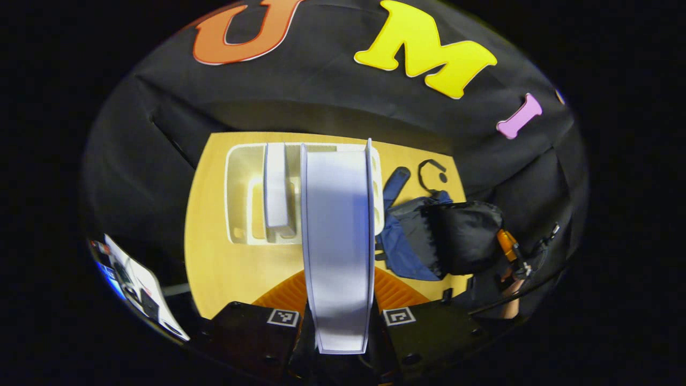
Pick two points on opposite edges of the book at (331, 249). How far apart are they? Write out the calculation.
True span ≈ 4.2 cm
Edge pixels: (303, 250), (374, 248)
Span in pixels = √((374 - 303)² + (250 - 248)²) = 71 px
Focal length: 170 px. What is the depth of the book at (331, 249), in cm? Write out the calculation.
Distance = focal length × true span / span in pixels = 170 × 4.2 / 71 = 10.1 cm
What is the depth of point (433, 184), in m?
0.644
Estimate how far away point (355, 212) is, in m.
0.100
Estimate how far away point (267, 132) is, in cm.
51.5
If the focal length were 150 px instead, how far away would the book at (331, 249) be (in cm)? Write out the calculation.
Distance = focal length × true span / span in pixels = 150 × 4.2 / 71 = 8.9 cm
